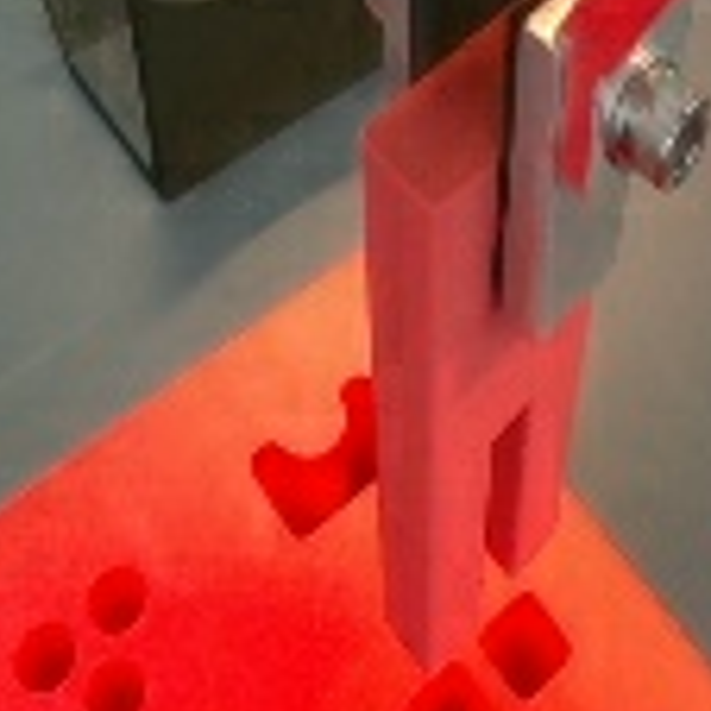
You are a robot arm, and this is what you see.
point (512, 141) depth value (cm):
12.5
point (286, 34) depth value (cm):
39.8
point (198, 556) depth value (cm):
26.4
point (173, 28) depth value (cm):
36.2
